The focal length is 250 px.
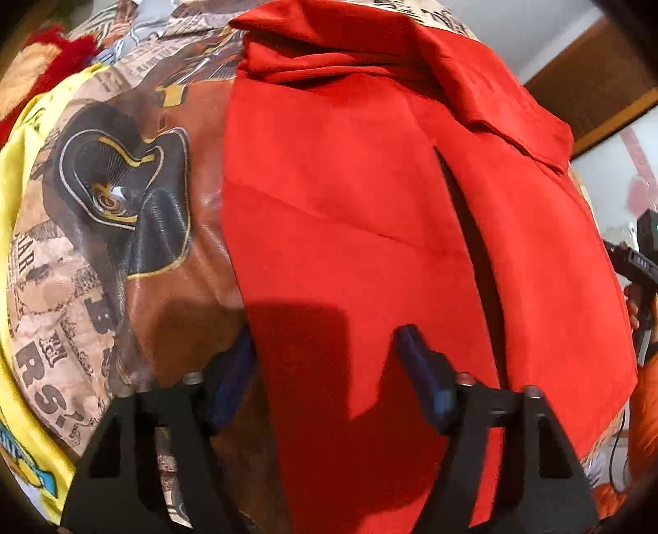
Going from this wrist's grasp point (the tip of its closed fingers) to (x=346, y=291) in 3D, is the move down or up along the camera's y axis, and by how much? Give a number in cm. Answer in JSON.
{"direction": "up", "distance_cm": 2.4}

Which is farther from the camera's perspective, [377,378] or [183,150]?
[183,150]

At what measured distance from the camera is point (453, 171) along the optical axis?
0.403 feet

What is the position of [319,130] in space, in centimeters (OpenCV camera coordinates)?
(-0.6, -8.0, 13.5)

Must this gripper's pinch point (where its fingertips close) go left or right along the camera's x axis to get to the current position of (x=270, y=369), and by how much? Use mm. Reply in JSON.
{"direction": "left", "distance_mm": 24}

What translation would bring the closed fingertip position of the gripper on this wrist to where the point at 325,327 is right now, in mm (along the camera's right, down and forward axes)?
(-1, -10, -30)

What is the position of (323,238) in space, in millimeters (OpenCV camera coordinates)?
(-2, -13, 115)

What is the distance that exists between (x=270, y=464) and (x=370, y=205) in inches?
5.13

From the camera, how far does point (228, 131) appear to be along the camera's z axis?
131 millimetres

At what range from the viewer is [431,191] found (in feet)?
0.399

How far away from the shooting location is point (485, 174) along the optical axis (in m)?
0.120

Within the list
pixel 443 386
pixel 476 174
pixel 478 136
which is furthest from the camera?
pixel 478 136

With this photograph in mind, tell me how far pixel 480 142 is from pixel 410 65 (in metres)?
0.099

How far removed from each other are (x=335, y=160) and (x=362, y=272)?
63 millimetres

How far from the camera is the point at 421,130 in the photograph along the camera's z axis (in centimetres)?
13.6

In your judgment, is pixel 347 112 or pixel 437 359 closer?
pixel 437 359

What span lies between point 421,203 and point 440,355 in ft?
0.249

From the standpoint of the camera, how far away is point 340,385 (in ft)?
0.308

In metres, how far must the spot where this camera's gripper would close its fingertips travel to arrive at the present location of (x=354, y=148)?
0.102

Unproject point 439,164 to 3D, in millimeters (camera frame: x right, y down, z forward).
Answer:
(62, -57, 126)

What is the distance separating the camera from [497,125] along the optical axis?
0.146 m

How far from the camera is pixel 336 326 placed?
0.101 meters

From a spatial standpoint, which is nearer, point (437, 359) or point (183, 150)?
point (437, 359)

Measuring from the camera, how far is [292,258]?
0.358 feet

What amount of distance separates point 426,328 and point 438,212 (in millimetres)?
58

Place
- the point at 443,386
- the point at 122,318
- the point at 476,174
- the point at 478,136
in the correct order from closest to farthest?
the point at 443,386 → the point at 122,318 → the point at 476,174 → the point at 478,136

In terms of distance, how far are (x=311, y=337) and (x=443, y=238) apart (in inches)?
3.07
